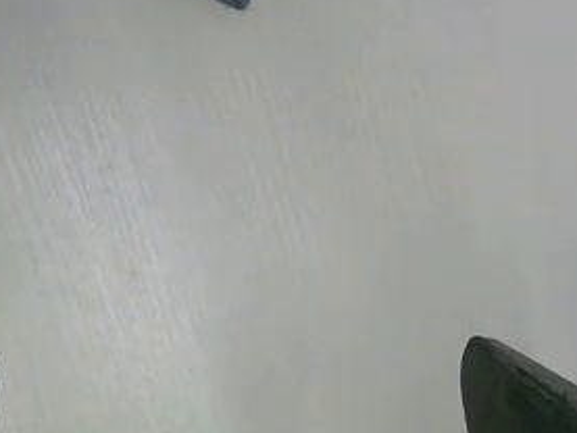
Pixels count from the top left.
The distance between the lens and pixel (144, 321) is 276 millimeters.
In camera coordinates, pixel (101, 317) has a depth of 266 millimeters.
Seen from the camera, pixel (192, 57) lies at a depth of 278 millimeters.
